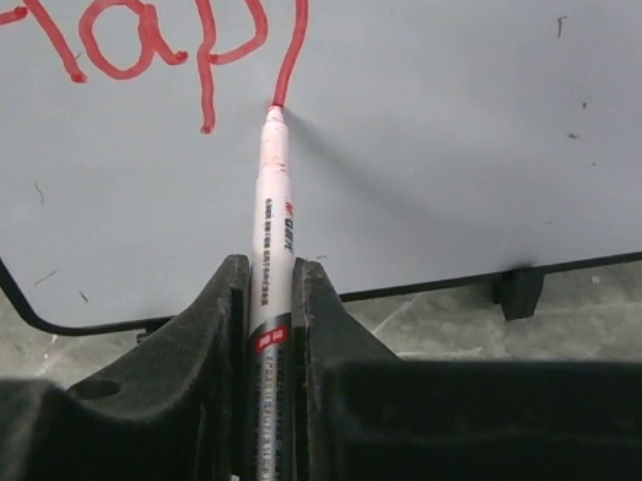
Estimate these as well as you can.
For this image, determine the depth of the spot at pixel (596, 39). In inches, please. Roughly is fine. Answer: The spot at pixel (596, 39) sits about 7 in away.
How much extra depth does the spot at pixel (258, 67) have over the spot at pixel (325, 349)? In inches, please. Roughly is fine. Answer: Around 3 in deeper.
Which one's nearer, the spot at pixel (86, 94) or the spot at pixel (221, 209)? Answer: The spot at pixel (86, 94) is closer.
